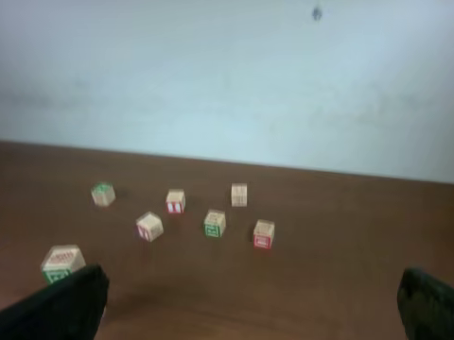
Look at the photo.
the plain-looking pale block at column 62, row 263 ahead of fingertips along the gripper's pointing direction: 19.1 cm
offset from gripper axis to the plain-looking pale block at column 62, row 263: left 21.0 cm, down 16.4 cm
